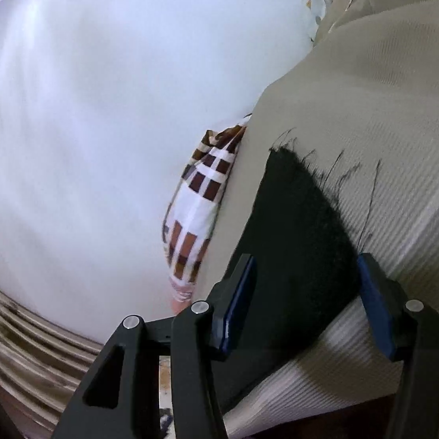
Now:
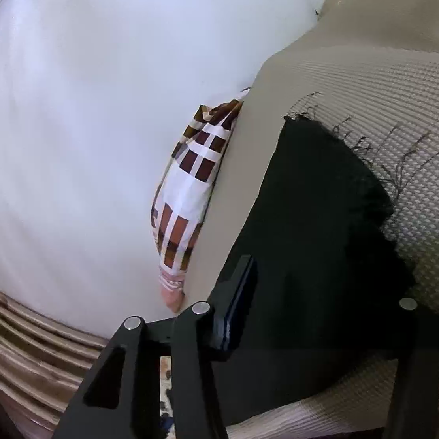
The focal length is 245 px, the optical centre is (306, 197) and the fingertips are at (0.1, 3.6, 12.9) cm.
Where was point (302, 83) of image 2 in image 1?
[285, 119]
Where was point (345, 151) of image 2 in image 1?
[308, 179]
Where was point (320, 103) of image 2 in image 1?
[296, 138]
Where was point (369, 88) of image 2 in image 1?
[333, 124]
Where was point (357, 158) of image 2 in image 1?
[315, 185]
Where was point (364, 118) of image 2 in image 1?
[325, 150]
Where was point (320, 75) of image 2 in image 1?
[299, 112]
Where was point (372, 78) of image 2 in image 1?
[336, 116]
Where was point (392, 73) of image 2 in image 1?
[352, 112]
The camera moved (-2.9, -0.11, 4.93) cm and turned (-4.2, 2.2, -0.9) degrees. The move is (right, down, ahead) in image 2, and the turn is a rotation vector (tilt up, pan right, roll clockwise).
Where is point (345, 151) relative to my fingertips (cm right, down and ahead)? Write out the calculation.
Same point in image 1: (308, 179)
Lens distortion: small
Without the rotation = (308, 179) rotated by (4.2, -2.2, 0.9) degrees = (299, 161)
Shift in x = 299 − 345 = -46 px
Pixels from centre = 299 − 306 = -7 px
Depth = (focal length × move right − pixels from centre × move ahead) / shift = (245 × (-2.9) − (-7) × 4.93) / (-46) = (-710.5 − (-34.51)) / (-46) = -675.99 / (-46) = 14.7 cm
Right of the camera = (x − centre x) × depth / focal length = (345 − 306) × 14.7 / 245 = 2.3 cm
Down from the camera = (y − centre y) × depth / focal length = (151 − 197) × 14.7 / 245 = -2.8 cm
From the fingertips = (right, down, depth) − fingertips = (2.3, -2.8, 14.7) − (0.1, 3.6, 12.9) = (2.2, -6.4, 1.8) cm
Between the fingers? no
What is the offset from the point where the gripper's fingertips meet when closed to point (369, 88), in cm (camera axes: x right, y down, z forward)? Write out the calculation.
Same point in image 1: (333, 124)
Lens distortion: too large to triangulate
Estimated depth ≈ 15.4 cm
Right of the camera ≈ 4.4 cm
Down from the camera ≈ -7.6 cm
From the fingertips = (right, down, depth) − fingertips = (4.4, -7.6, 15.4) − (0.1, 3.6, 12.9) = (4.3, -11.2, 2.5) cm
Between the fingers? no
